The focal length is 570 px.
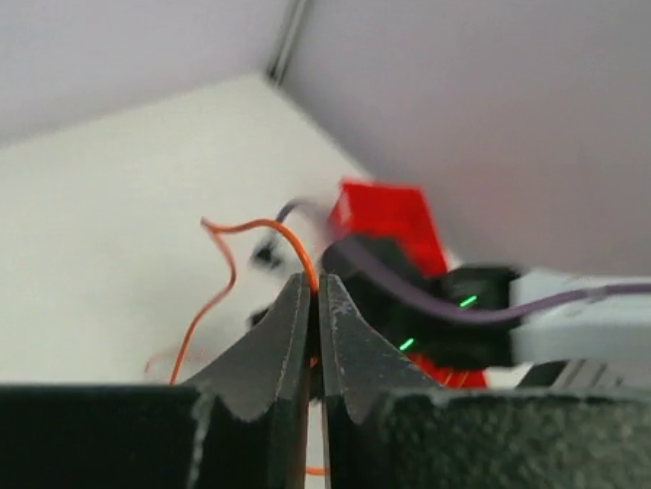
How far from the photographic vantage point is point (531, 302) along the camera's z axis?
1.437 ft

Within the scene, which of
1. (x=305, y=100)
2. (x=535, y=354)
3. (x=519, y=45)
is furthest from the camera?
(x=305, y=100)

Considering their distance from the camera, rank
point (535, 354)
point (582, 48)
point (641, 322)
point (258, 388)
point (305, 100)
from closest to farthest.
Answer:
point (258, 388), point (641, 322), point (535, 354), point (582, 48), point (305, 100)

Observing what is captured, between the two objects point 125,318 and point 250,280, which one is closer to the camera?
point 125,318

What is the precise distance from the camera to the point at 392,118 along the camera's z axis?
0.982m

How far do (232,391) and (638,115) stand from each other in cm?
78.4

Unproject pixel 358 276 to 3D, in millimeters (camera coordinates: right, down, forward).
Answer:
(26, 24, 443)

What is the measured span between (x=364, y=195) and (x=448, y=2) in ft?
1.018

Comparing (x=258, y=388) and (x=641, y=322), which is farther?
(x=641, y=322)

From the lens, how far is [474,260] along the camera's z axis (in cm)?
98.8

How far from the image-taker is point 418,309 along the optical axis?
17.68 inches

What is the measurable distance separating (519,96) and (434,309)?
1.624 feet

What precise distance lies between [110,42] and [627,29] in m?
0.673

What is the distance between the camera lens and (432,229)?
90.2 cm

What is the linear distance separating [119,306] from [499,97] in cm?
60.2

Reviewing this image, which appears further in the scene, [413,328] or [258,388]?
[413,328]

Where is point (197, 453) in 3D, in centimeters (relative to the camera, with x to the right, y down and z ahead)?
(-0.7, 1.2, 3.3)

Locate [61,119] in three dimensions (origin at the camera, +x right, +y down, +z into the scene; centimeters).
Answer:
(-38.3, -18.1, 81.2)

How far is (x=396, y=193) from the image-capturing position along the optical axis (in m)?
0.884

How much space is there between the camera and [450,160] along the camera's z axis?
3.069 feet

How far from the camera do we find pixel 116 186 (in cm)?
78.9

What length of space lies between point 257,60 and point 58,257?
540mm

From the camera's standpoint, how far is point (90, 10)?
2.327 feet
